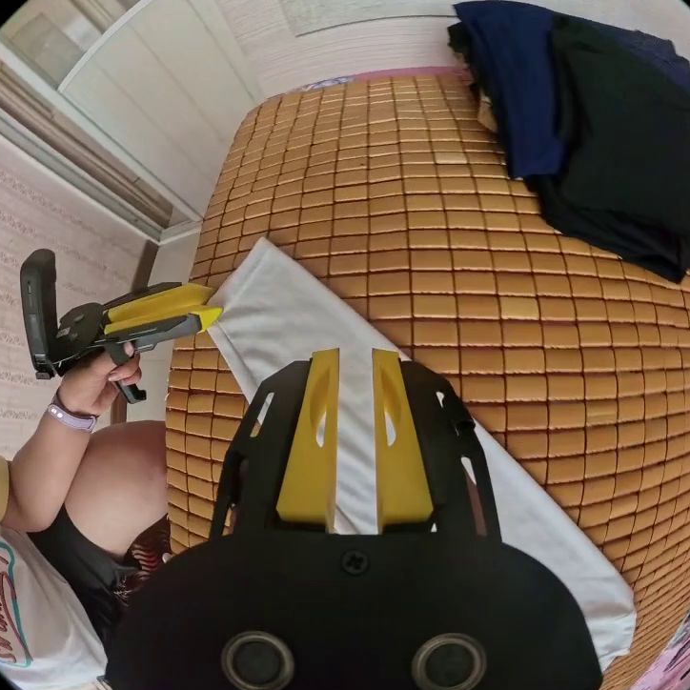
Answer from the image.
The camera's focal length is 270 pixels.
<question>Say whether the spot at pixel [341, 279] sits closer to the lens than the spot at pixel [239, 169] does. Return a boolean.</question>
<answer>true</answer>
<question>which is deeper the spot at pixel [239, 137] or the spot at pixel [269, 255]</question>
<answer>the spot at pixel [239, 137]</answer>
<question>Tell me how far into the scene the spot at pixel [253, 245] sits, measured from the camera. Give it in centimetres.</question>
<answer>27.6cm</answer>
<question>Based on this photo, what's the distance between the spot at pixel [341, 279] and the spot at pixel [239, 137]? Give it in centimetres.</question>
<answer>36.4cm</answer>
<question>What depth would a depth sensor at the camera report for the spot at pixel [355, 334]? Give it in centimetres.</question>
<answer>22.2cm</answer>
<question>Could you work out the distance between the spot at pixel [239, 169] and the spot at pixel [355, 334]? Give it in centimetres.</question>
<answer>31.5cm</answer>
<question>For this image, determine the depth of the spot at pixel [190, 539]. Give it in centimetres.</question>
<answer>20.8cm</answer>
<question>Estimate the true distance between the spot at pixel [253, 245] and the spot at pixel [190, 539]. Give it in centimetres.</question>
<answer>32.6cm</answer>
